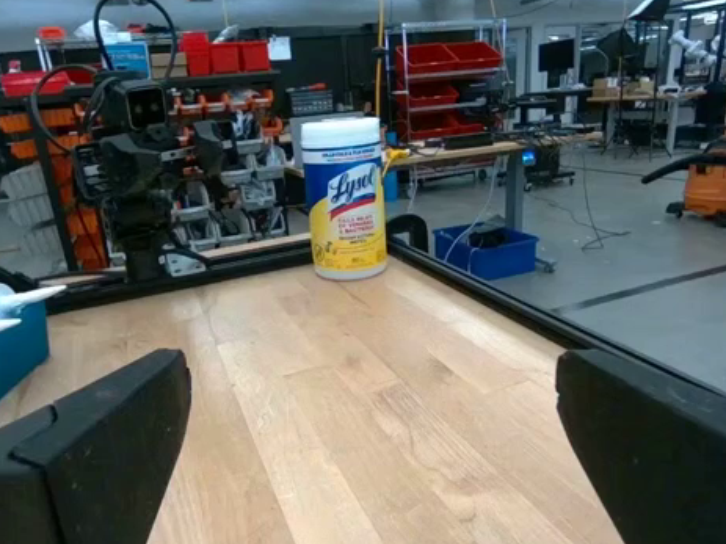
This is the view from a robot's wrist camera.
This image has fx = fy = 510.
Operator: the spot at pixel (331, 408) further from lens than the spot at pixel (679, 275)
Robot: no
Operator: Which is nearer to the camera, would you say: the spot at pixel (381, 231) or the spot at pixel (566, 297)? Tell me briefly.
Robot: It's the spot at pixel (381, 231).
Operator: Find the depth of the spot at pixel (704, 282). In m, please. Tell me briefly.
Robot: 2.62 m, roughly.
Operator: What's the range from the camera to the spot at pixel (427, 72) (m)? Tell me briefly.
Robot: Looks like 3.40 m.
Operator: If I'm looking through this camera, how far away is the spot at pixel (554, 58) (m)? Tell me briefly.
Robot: 4.67 m from the camera.
